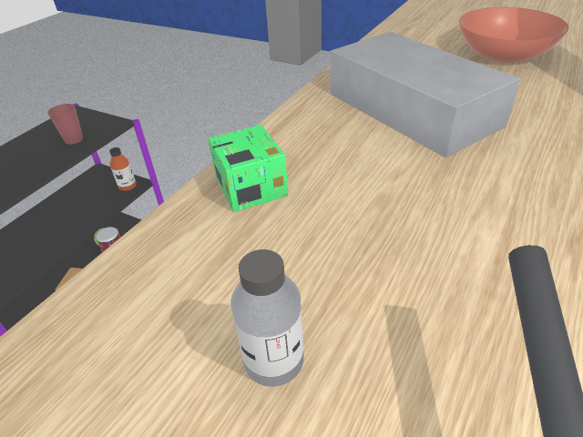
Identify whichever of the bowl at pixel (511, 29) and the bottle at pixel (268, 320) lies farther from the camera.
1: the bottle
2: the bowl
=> 2: the bowl
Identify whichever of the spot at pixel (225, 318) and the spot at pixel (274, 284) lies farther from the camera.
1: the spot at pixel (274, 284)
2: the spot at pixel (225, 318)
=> 2: the spot at pixel (225, 318)
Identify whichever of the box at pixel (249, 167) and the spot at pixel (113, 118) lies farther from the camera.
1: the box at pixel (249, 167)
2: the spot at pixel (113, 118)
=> 2: the spot at pixel (113, 118)
